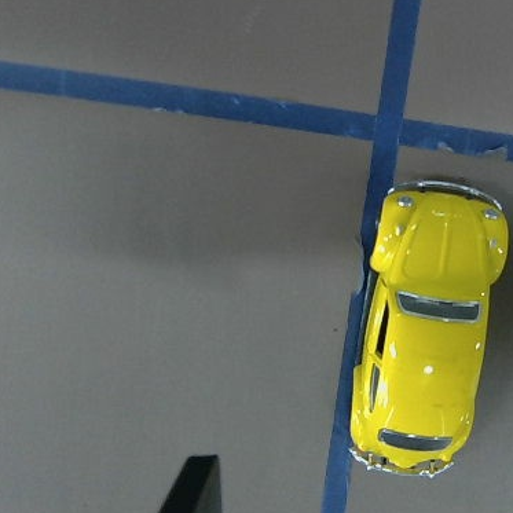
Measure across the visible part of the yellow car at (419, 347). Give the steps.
Real span ≈ 11.3 cm
Edge pixels: (394, 472), (453, 183)
Span in pixels = sqrt((453 - 394)^2 + (472 - 183)^2) = 295 px
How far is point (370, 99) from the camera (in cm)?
23.9
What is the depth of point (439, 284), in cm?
22.0
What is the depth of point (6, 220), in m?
0.243
